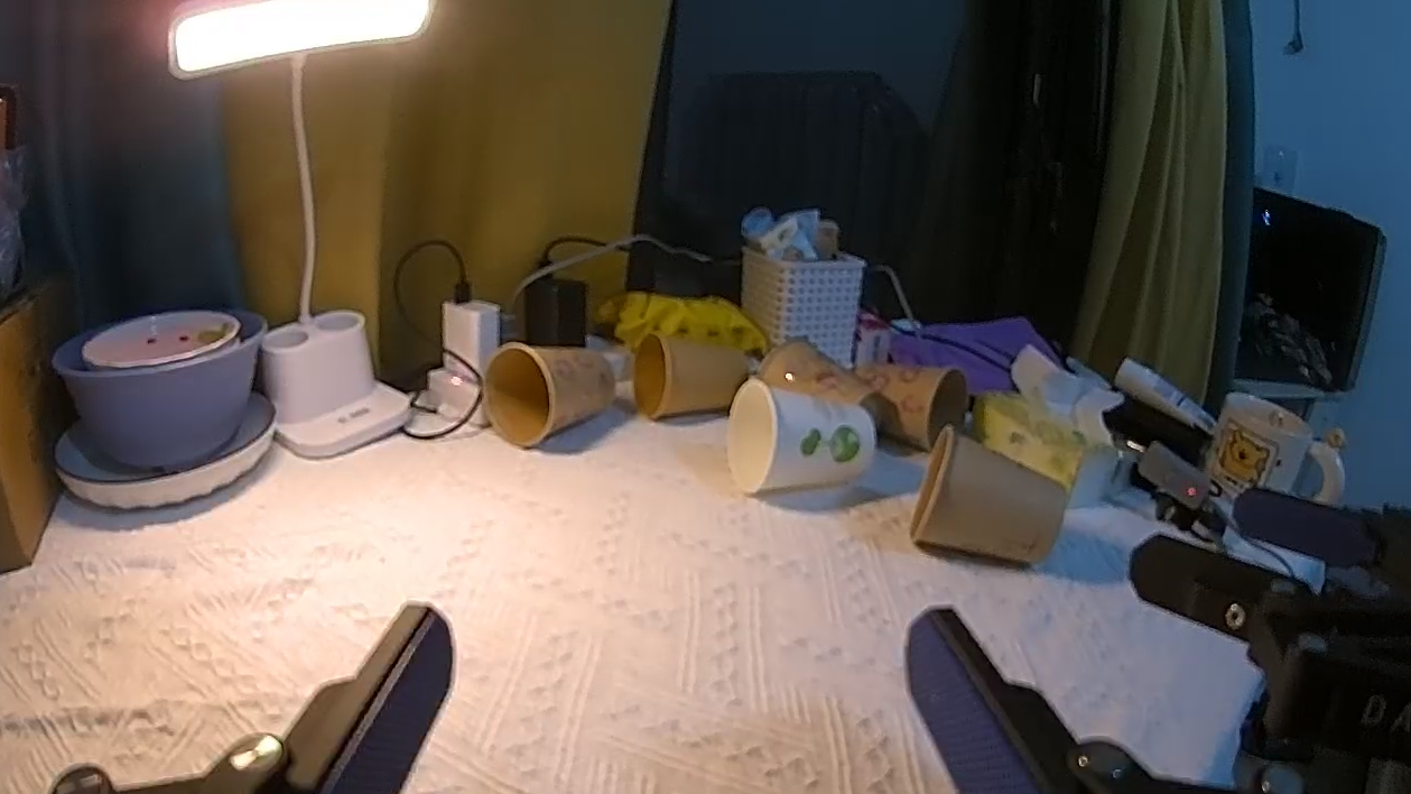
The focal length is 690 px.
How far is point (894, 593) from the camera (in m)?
0.350
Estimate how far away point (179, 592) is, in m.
0.274
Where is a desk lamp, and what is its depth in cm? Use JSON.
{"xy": [332, 408], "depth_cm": 46.7}
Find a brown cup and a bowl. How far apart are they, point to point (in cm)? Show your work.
Brown cup: at (538, 388), depth ≈ 49.4 cm
Bowl: at (170, 414), depth ≈ 33.4 cm
Gap in the image plane ≈ 20.7 cm
Depth gap = 49.4 - 33.4 = 16.0 cm
Total distance = √(gap in the image plane² + depth gap²) = √(20.7² + 16.0²) = 26.2 cm
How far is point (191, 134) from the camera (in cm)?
35.3
